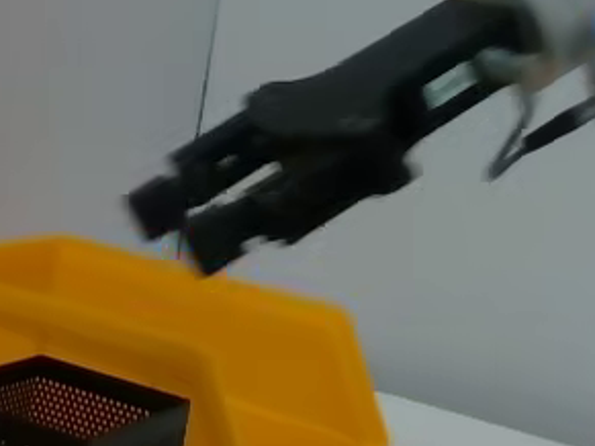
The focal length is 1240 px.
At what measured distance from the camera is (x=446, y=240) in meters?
0.98

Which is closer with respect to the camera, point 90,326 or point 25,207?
point 90,326

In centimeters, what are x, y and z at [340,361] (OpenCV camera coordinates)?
(2.1, 6.9, 62.4)

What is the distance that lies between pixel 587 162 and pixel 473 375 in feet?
0.61

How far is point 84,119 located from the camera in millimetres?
844

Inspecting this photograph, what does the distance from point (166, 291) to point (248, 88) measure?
1.216 feet

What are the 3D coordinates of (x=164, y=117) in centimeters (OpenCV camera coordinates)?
(-10.3, -8.2, 95.7)

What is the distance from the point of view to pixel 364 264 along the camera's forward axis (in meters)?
0.99

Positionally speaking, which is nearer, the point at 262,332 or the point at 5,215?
the point at 262,332

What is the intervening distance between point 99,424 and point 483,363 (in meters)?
0.54

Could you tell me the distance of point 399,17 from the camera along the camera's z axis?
965 mm

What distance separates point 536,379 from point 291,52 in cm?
31.8

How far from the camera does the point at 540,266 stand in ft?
3.15

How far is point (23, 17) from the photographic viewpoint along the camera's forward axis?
749mm

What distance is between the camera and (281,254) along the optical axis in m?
1.01

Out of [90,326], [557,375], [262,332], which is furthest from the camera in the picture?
[557,375]

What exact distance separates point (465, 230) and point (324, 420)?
0.37 meters

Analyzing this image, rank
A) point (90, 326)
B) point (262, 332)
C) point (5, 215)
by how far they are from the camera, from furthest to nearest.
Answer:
point (5, 215), point (262, 332), point (90, 326)

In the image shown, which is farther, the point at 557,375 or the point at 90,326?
the point at 557,375

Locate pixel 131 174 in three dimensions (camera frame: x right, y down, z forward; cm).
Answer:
(-12.4, -3.6, 92.6)

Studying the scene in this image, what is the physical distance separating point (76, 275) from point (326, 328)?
153 mm

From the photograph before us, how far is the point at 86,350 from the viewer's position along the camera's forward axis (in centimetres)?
54.1

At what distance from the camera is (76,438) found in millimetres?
412
